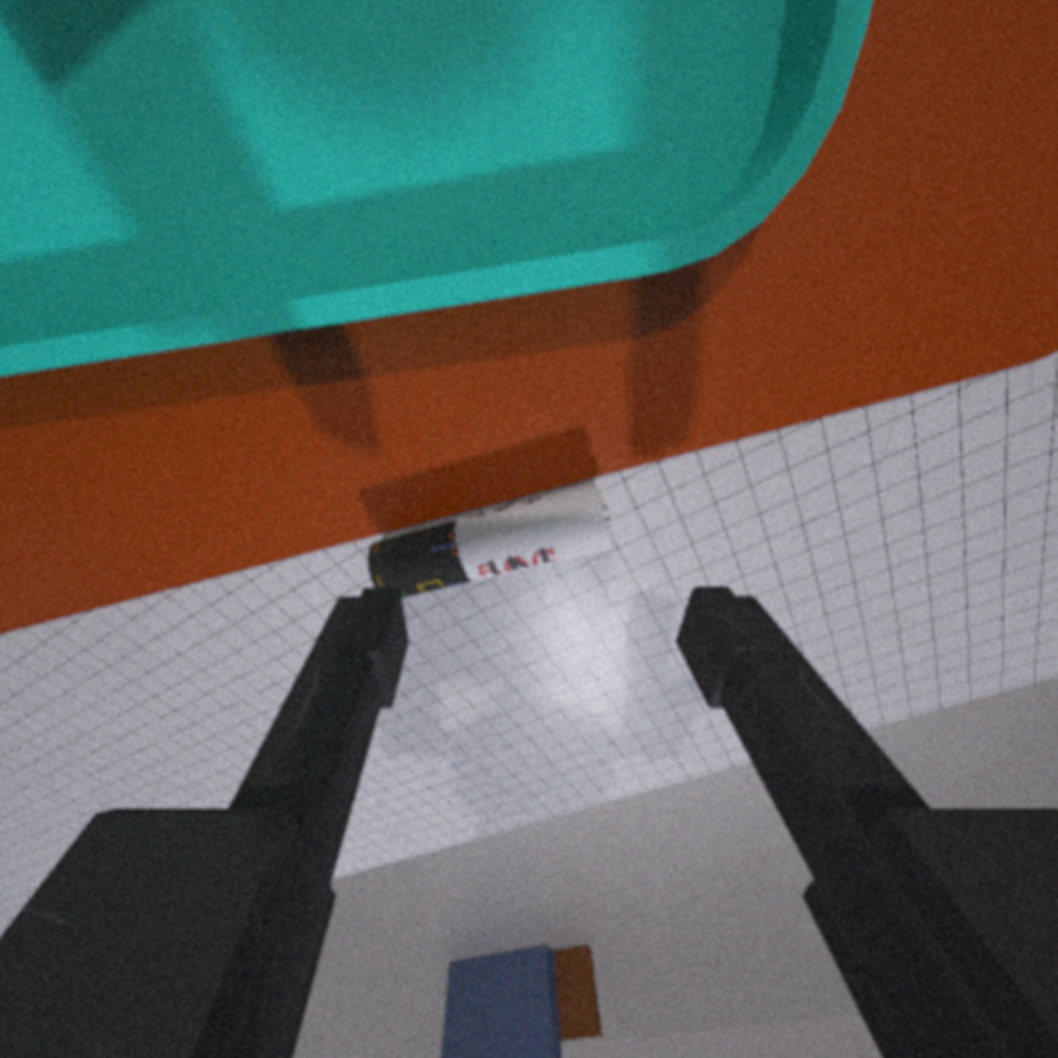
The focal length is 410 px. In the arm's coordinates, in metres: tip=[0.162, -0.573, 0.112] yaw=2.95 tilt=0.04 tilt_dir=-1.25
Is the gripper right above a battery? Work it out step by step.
Battery: at (493, 543)
Spot straight below the gripper: (538, 566)
Offset right in the image ≈ -0.012 m
Offset up in the image ≈ 0.009 m
Image right, in the arm's axes = (cos(yaw), sin(yaw)) = (cos(2.95), sin(2.95)) = (-0.982, 0.190)
Image up, in the arm's axes = (-sin(yaw), cos(yaw)) = (-0.190, -0.982)
Move = offset right · image right + offset up · image up = -0.012 · (-0.982, 0.190) + 0.009 · (-0.190, -0.982) = (0.010, -0.011) m
Goal = tip + move = (0.162, -0.573) + (0.010, -0.011) = (0.172, -0.584) m
Distance to move = √(0.010² + (-0.011)²) = 0.015 m
Lined up (within 0.02 m)? 0.015 < 0.02, so yes
